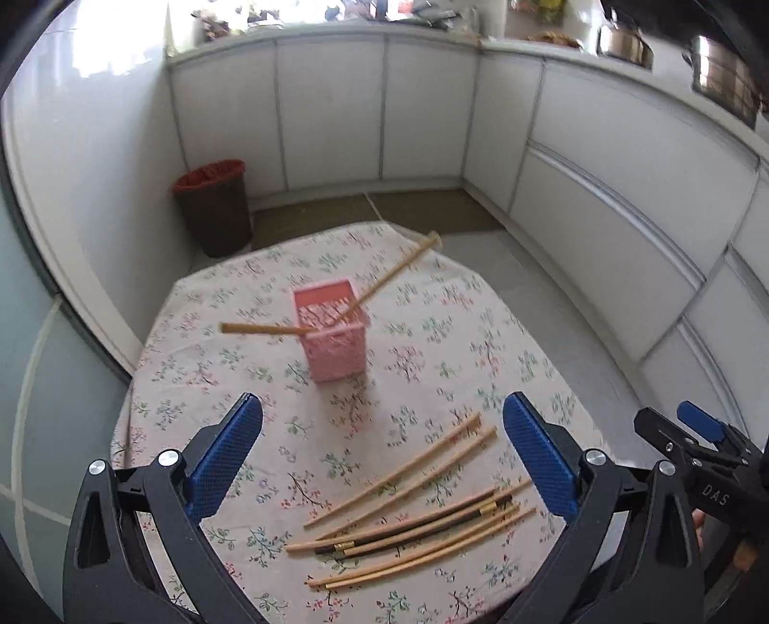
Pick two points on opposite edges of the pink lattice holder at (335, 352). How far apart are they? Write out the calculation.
True span ≈ 11.8 cm
Opposite edges: (322, 282), (345, 376)
Apparent span = √((345 − 322)² + (376 − 282)²) = 97 px
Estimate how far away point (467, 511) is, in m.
0.25
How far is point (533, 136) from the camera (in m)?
0.77
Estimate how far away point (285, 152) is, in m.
0.98
